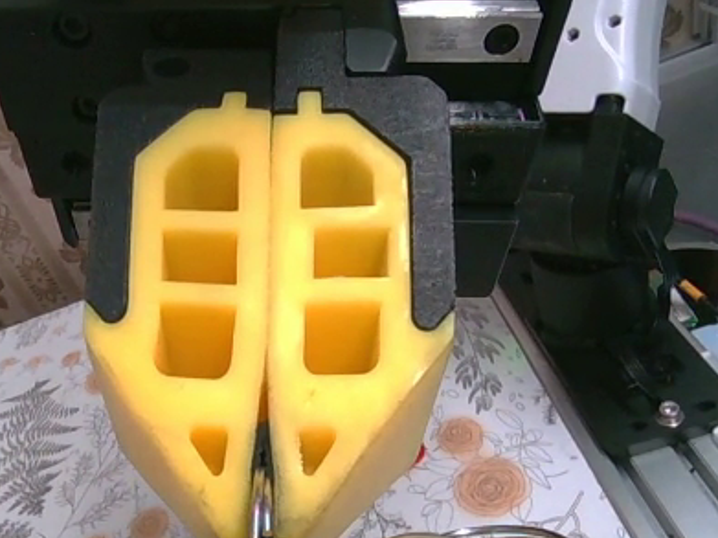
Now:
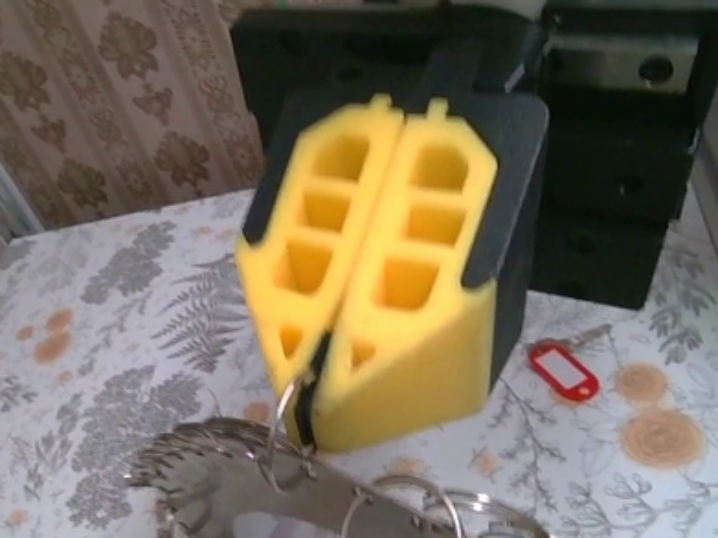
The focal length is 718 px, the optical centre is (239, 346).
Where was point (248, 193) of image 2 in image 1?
[53, 312]
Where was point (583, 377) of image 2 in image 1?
hidden
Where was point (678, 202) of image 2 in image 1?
moved
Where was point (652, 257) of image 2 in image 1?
moved
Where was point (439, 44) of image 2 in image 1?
moved
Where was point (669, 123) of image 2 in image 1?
moved
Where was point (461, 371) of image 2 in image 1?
moved
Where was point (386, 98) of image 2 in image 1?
moved
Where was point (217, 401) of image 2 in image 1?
out of view
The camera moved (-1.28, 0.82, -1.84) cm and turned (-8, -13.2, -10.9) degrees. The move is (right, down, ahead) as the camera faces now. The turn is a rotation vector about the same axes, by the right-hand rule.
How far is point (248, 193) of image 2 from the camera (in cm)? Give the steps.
In image 1: (53, 312)
Lens distortion: small
Without the rotation = (53, 312) rotated by (8, 13.2, 10.9) degrees = (239, 194)
Parallax in x = 239 - 248 = -9 px, too small to triangulate
Depth by eye: about 74.4 cm
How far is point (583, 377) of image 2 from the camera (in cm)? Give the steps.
In image 1: hidden, so can't triangulate
Depth by eye: about 42.5 cm
